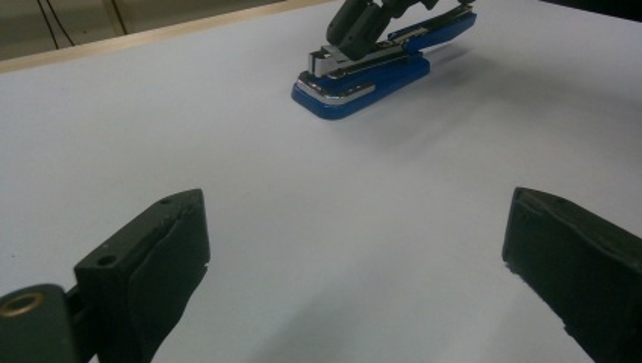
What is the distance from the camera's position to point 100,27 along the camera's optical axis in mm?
1201

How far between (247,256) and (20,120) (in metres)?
0.219

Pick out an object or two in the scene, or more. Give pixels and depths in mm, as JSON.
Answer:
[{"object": "stapler", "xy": [364, 83], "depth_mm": 264}]

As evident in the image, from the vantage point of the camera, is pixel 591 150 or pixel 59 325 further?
pixel 591 150

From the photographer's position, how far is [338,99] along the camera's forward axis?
249mm

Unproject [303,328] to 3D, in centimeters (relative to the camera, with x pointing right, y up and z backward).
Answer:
(-0.8, -6.4, -14.2)

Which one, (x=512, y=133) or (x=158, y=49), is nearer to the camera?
(x=512, y=133)

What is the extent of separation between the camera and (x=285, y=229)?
0.588ft

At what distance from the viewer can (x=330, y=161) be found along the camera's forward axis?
220 mm

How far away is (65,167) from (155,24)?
4.533 feet

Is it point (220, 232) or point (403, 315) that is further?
point (220, 232)

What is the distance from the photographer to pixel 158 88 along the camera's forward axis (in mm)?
282

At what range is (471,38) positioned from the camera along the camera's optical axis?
1.248ft

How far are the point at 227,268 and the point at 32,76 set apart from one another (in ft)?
0.926

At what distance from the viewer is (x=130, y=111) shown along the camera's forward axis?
0.256 metres

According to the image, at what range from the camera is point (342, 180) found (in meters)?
0.207

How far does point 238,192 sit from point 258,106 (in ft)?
0.314

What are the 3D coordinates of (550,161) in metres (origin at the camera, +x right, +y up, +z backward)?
(0.160, 0.015, -0.227)
